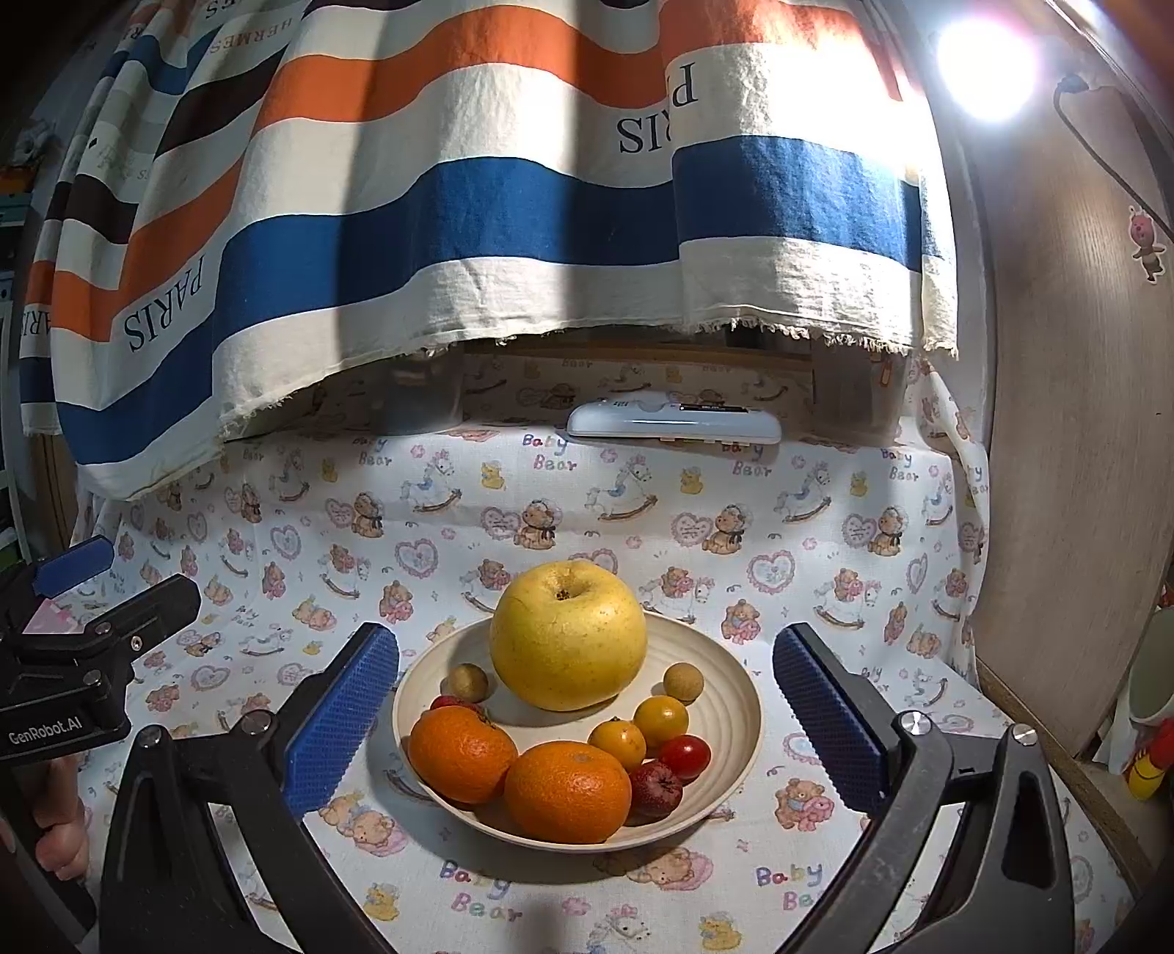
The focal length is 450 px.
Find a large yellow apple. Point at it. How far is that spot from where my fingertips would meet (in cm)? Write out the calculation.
Where the fingertips would meet: at (590, 619), depth ≈ 12.9 cm
Large yellow apple: at (566, 635), depth ≈ 20.9 cm
Ahead = object depth − fingertip depth = 20.9 − 12.9 = 8.0 cm
Right of the fingertips ≈ -1.1 cm
Down from the fingertips ≈ 3.1 cm
Straight-line distance = √(ahead² + right² + down²) = √(8.0² + (-1.1)² + 3.1²) = 8.6 cm
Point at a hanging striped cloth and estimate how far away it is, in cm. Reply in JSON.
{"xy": [439, 205], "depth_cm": 20.3}
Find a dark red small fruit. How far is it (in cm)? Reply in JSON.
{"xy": [656, 789], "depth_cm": 15.9}
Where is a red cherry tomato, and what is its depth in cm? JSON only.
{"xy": [686, 756], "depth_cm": 17.9}
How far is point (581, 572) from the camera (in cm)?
24.7
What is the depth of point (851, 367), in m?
0.290
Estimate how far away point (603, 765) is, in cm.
15.6
